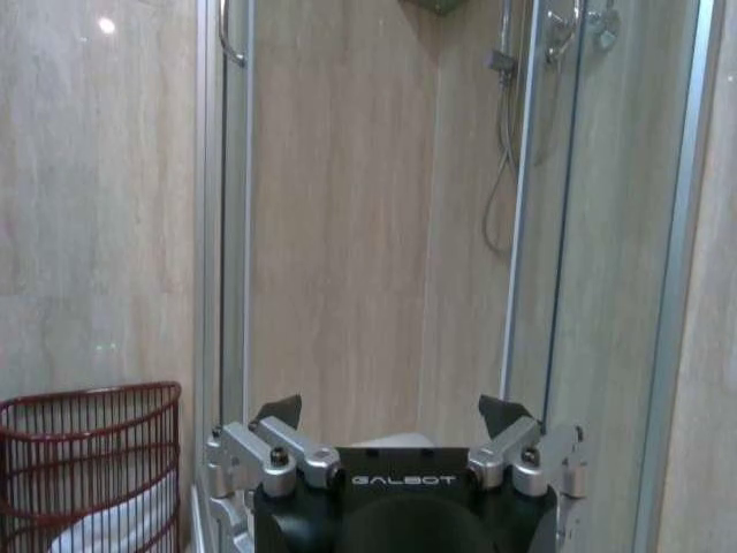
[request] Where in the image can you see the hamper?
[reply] (x=92, y=461)
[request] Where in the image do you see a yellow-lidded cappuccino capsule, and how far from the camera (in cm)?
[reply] I don't see a yellow-lidded cappuccino capsule.
